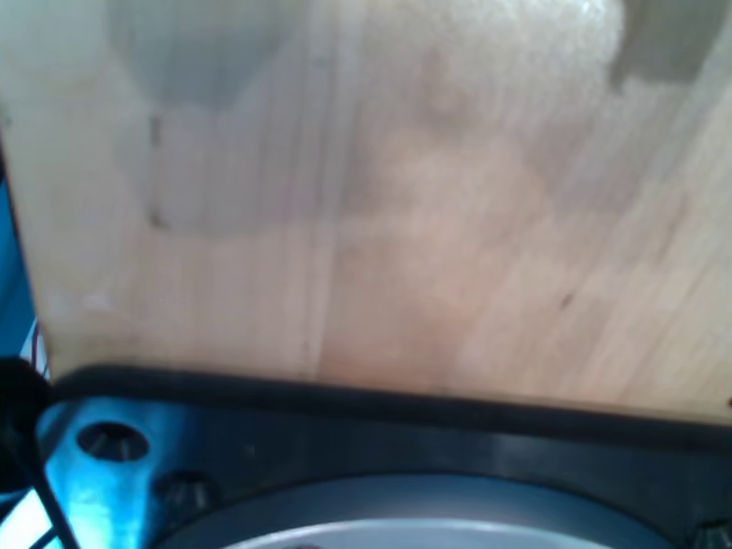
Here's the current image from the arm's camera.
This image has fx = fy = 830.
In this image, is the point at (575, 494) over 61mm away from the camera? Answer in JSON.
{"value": true}
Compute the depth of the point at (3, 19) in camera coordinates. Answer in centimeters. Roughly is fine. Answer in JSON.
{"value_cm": 10}
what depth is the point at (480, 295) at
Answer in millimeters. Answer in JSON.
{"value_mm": 124}
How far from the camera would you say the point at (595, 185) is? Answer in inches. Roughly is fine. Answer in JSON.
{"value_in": 4}
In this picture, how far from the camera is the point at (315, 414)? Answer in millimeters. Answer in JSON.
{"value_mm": 136}
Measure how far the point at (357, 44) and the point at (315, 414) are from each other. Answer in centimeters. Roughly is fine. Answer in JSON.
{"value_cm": 6}
